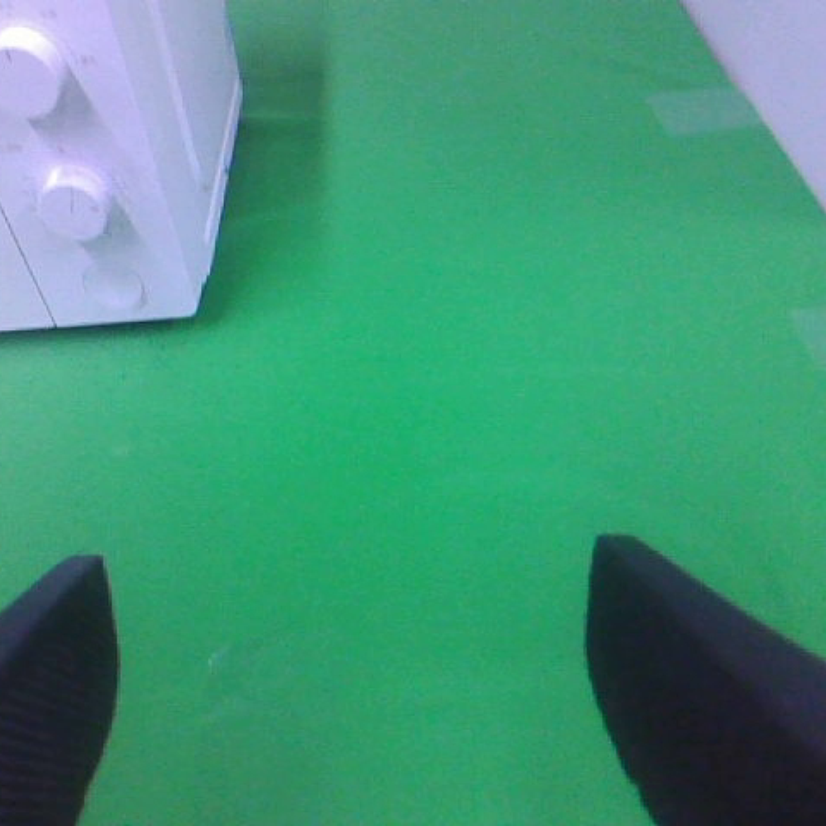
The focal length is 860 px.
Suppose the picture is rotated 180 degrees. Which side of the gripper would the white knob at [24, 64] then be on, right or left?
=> right
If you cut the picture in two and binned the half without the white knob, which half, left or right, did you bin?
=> right
